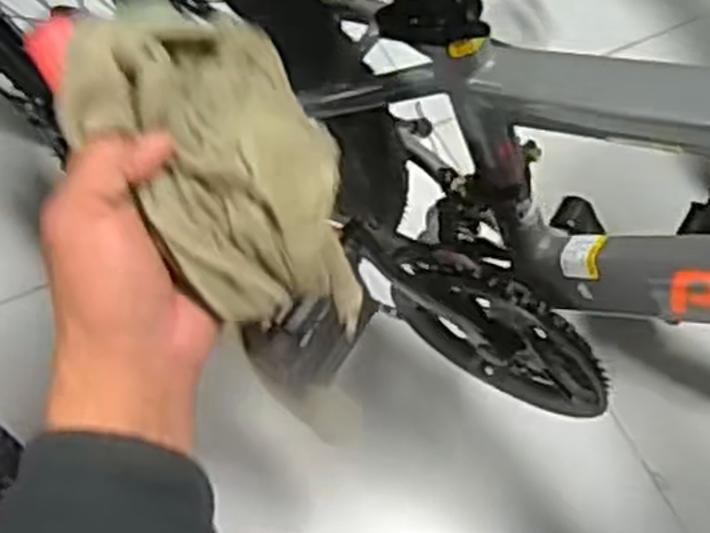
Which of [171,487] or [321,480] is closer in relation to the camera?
[171,487]

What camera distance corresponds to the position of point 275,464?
35.33 inches

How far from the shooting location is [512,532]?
3.054 feet

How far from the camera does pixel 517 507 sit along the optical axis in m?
0.933

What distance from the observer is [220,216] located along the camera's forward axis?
0.413 metres

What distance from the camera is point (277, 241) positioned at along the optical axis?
42.2 centimetres

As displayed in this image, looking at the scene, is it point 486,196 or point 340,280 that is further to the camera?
point 486,196

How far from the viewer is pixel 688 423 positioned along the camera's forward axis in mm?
986

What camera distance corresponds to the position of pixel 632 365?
3.264ft

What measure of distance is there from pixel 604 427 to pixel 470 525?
16.3 centimetres

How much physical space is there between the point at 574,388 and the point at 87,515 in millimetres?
418

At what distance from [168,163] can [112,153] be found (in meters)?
0.028

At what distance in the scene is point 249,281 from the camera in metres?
0.415

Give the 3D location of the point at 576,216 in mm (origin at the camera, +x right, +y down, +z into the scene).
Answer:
(172, -39, 735)

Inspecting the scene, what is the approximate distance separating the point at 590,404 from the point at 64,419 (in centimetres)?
41.9

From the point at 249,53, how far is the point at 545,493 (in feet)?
1.991

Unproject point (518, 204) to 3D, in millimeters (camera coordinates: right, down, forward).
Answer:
(108, -41, 625)

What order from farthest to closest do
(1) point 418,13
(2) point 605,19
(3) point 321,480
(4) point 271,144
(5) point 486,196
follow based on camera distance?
(2) point 605,19 > (3) point 321,480 > (5) point 486,196 > (1) point 418,13 > (4) point 271,144

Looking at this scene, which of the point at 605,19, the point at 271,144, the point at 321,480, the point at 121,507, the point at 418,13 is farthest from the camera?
the point at 605,19

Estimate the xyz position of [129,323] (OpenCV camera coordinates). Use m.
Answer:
(-0.094, 0.023, 0.391)

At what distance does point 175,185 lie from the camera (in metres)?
0.408

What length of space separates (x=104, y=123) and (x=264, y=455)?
0.555 m

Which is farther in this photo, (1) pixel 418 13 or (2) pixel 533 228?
(2) pixel 533 228
